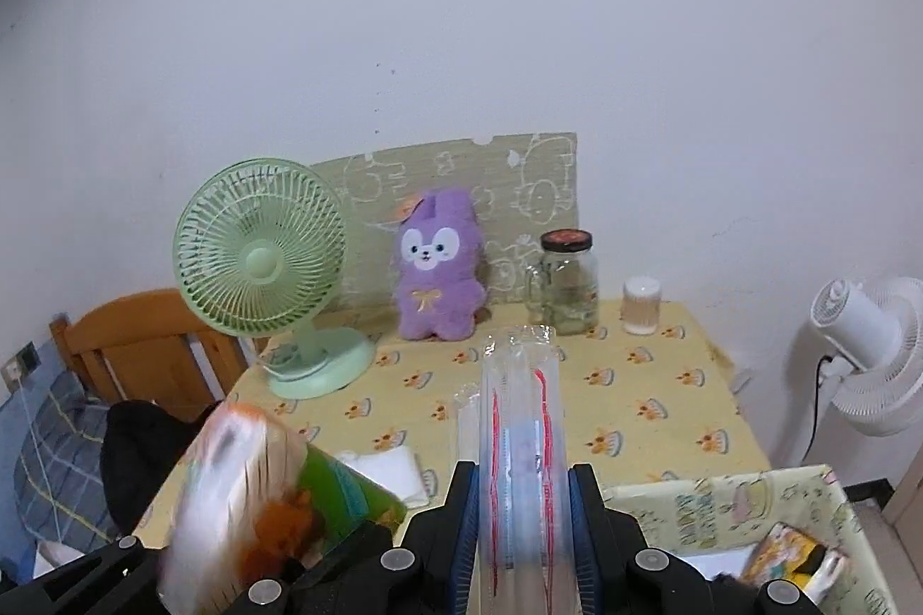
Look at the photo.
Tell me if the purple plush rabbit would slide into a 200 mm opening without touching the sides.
Yes
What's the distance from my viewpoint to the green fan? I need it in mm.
The green fan is at a depth of 400 mm.
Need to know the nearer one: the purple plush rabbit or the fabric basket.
Looking at the purple plush rabbit and the fabric basket, what sits nearer the lens is the fabric basket.
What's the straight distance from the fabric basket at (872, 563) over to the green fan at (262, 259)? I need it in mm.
In the real scene, the fabric basket and the green fan are separated by 593 mm, point to point.
